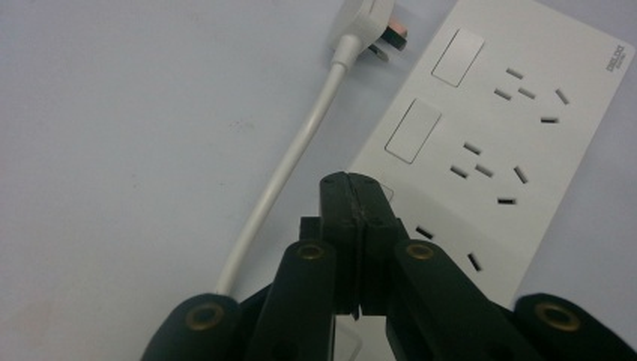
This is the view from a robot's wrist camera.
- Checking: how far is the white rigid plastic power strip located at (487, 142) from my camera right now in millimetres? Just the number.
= 146
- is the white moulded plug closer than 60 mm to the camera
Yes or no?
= No
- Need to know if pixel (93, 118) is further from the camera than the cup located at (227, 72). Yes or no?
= Not in the image
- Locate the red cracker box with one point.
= Red cracker box not found
